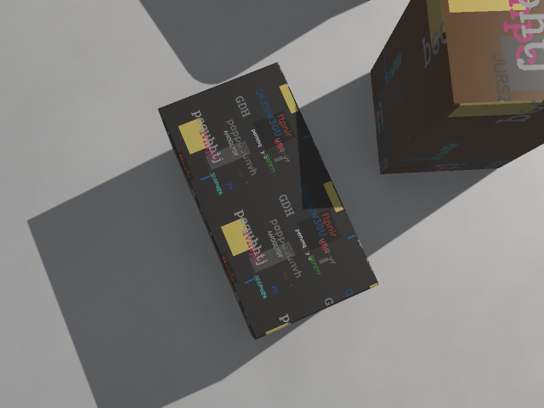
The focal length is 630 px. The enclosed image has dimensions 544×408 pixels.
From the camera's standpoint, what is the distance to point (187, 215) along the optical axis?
0.38m

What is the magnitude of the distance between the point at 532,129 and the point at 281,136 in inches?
4.85

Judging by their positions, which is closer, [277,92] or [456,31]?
[456,31]

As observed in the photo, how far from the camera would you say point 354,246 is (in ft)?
1.00

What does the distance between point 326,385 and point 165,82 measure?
0.21 m

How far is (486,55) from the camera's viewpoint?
26.6 centimetres

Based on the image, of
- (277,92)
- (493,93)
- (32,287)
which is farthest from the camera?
(32,287)

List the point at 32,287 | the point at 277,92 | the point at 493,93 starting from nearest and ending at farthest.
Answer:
the point at 493,93, the point at 277,92, the point at 32,287

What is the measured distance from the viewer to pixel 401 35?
0.33m

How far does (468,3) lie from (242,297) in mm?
166

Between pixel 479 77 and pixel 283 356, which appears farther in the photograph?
pixel 283 356

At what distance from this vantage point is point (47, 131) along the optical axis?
38.4 cm

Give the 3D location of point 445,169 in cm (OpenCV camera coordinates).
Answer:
(10.8, -2.1, 39.0)

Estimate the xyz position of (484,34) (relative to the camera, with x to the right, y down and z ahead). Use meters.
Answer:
(0.090, -0.072, 0.268)

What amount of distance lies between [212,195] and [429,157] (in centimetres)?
13.0

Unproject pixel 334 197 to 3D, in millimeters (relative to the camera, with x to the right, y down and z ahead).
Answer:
(31, -3, 309)

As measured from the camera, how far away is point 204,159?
30.8cm

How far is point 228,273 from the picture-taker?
0.982 ft

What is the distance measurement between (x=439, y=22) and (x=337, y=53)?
13.7 cm

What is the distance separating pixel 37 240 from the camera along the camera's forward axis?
1.223 ft

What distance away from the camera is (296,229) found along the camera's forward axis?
1.000ft

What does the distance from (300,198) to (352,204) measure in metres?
0.09

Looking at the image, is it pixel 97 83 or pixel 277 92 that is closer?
pixel 277 92
